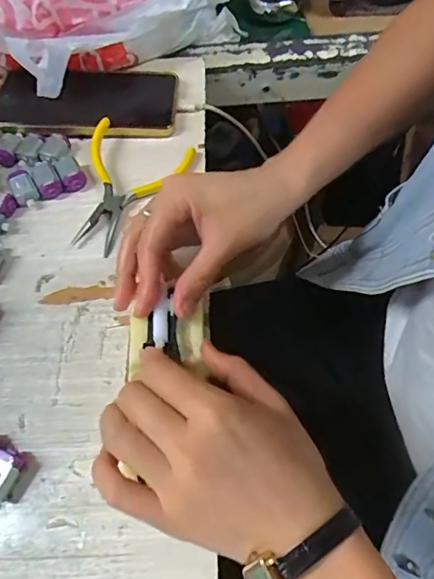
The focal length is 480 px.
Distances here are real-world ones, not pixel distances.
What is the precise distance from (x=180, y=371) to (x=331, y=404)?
0.790ft

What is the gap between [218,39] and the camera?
0.525 meters

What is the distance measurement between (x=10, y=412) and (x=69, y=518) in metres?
0.078

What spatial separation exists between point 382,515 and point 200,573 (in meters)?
0.218

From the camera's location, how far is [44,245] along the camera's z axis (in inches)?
14.73

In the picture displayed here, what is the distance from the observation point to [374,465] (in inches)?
16.91

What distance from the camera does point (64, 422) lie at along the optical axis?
308mm

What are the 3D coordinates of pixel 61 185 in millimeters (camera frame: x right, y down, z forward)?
(-127, -85, 390)

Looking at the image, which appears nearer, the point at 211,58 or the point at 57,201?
the point at 57,201

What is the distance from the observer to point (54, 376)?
323 mm

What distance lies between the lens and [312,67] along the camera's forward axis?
1.636 ft

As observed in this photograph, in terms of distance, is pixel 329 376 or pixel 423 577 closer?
pixel 423 577

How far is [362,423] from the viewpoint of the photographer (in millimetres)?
436

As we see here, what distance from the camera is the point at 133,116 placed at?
51.4 centimetres

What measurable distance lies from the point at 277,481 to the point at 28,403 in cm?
17.6

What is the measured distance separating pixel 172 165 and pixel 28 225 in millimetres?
129

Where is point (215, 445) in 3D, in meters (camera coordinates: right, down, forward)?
(-0.001, 0.073, 0.224)

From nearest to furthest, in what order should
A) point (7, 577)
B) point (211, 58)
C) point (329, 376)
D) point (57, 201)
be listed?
point (7, 577)
point (57, 201)
point (329, 376)
point (211, 58)

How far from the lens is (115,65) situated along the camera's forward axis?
0.457 metres

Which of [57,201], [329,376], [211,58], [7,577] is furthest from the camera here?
[211,58]

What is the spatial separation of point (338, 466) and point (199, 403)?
0.261 meters

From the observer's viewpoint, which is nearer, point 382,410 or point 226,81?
point 382,410

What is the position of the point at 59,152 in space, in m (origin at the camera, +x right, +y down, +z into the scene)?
(-0.134, -0.117, 0.406)
